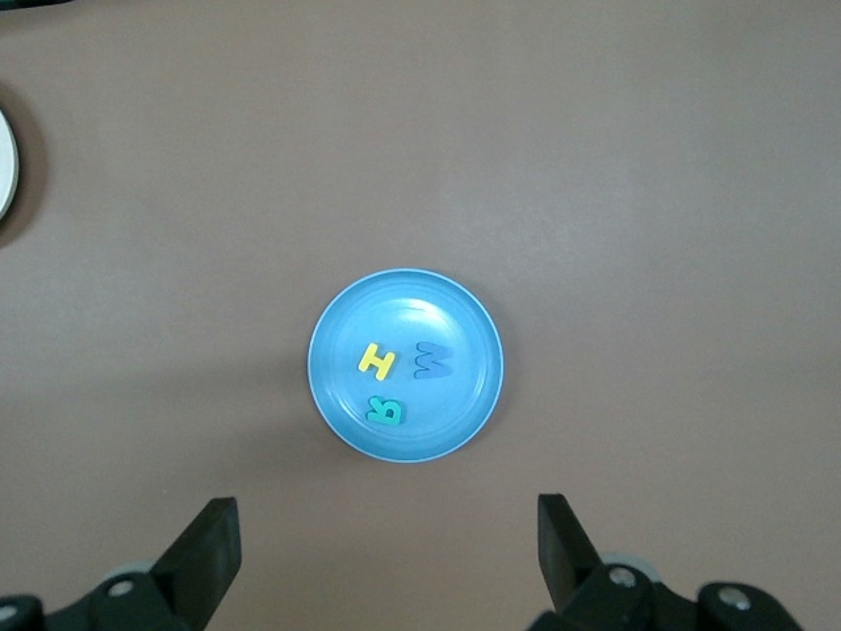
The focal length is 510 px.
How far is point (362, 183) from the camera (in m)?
0.529
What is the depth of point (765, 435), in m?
0.526
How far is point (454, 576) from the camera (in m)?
0.547
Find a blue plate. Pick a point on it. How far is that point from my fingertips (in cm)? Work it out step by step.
Where the fingertips would meet: at (389, 502), depth ~ 16.4 cm
Blue plate: at (404, 347), depth ~ 52.9 cm
Ahead = object depth - fingertip depth = 52.9 - 16.4 = 36.5 cm
Right of the fingertips ~ -0.9 cm
Down from the fingertips ~ -2.9 cm
Distance = sqrt(ahead**2 + right**2 + down**2) = sqrt(36.5**2 + (-0.9)**2 + (-2.9)**2) = 36.6 cm
